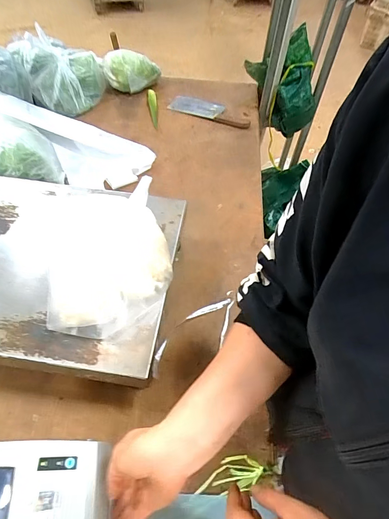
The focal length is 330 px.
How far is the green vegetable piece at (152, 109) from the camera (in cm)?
115.0
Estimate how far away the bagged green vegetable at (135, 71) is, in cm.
118.2
